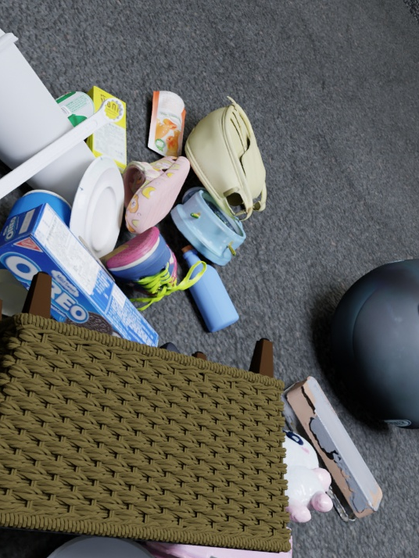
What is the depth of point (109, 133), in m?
1.057
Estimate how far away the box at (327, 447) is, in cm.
108.3
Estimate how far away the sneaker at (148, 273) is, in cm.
89.2
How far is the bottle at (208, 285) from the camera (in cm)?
105.2
